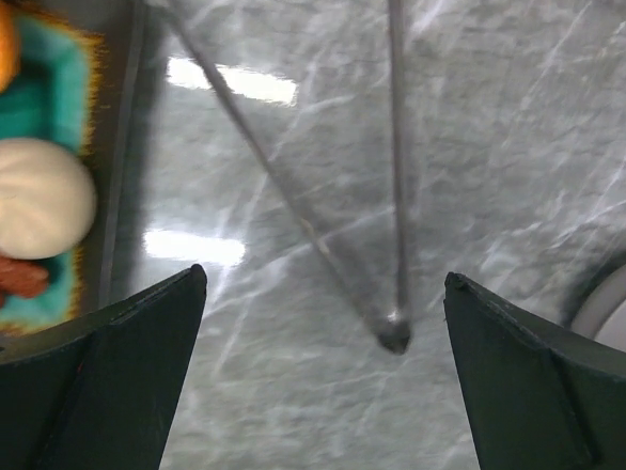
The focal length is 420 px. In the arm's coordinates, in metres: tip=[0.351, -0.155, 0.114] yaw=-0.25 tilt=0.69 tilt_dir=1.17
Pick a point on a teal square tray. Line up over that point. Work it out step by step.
Teal square tray: pixel (79, 24)
Spot straight below the gripper: (309, 226)
Gap right in the image ≈ -0.110 m
Gap up in the image ≈ 0.103 m
Image right, in the arm's axes = (cos(yaw), sin(yaw)) = (cos(-0.25), sin(-0.25)) = (0.969, -0.247)
Image up, in the arm's axes = (-sin(yaw), cos(yaw)) = (0.247, 0.969)
Move = gap right · image right + gap up · image up = -0.110 · (0.969, -0.247) + 0.103 · (0.247, 0.969) = (-0.081, 0.127) m
New position = tip + move = (0.351, -0.155) + (-0.081, 0.127) = (0.270, -0.028) m
Length of the move = √((-0.081)² + 0.127²) = 0.151 m
Lined up to begin with (within 0.02 m)? 0.151 ≥ 0.02, so no
